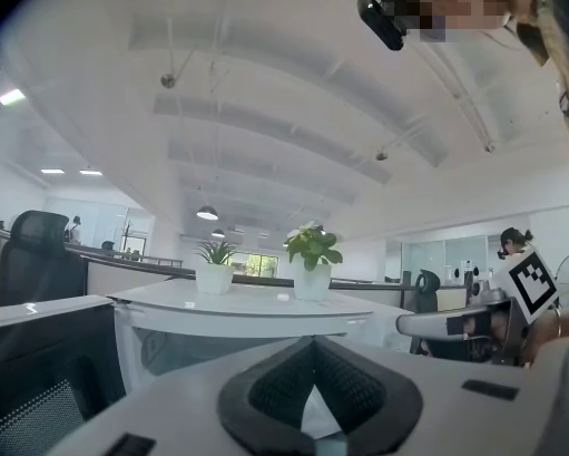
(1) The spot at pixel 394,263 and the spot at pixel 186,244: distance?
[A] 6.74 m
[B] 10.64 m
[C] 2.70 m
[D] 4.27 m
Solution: [A] 6.74 m
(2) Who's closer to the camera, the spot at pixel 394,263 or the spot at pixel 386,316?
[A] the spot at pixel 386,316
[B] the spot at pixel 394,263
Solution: [A] the spot at pixel 386,316
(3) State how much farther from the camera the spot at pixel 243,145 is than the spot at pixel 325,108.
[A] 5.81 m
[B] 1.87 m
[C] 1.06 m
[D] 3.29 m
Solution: [C] 1.06 m
